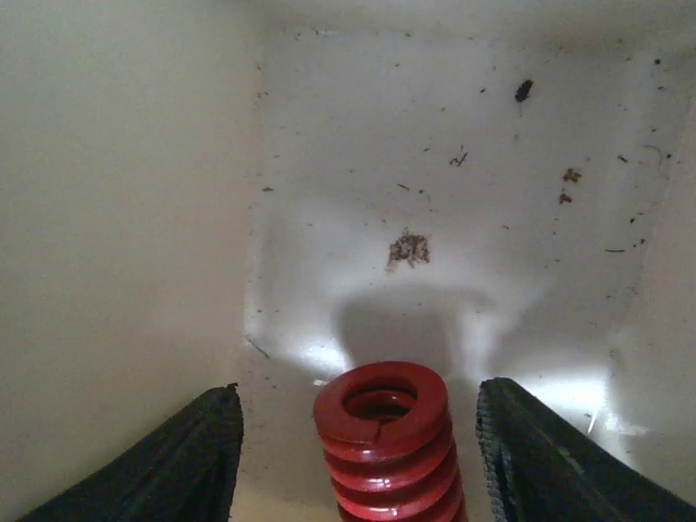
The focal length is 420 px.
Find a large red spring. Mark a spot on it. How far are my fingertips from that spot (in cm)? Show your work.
Where the fingertips would meet: at (348, 404), depth: about 9.6 cm
Large red spring: at (409, 424), depth: about 8.8 cm
Ahead = object depth - fingertip depth = 8.8 - 9.6 = -0.8 cm
Right of the fingertips: about 1.3 cm
Down from the fingertips: about 0.2 cm
Distance = sqrt(ahead^2 + right^2 + down^2) = sqrt((-0.8)^2 + 1.3^2 + 0.2^2) = 1.5 cm
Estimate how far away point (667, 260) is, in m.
0.091
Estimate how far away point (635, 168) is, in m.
0.089
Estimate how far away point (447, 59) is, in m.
0.088
